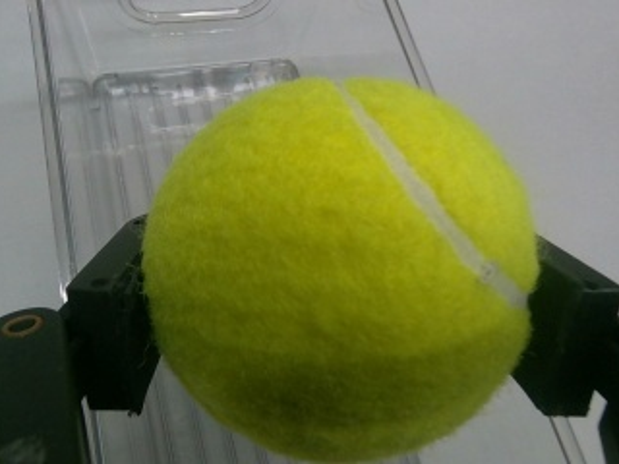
Which is further into the scene, the point at column 33, row 103 or the point at column 573, row 281? point at column 33, row 103
Compare the point at column 581, row 428 with the point at column 488, row 31: which one is closer to the camera? point at column 581, row 428
Give the depth of the point at column 157, row 89 relative to the camera. Answer in mm. Roughly is fine. Just the number. 187
quick q: the point at column 196, row 329 under 50mm from the cam? Reply YES or NO. NO
Can you measure the point at column 28, row 142 to the point at column 196, row 329 (mm)? Roughly is fine. Just the number. 151
What's the depth to the point at column 28, row 142 (mm)? Roughly is fine. Just the number. 164
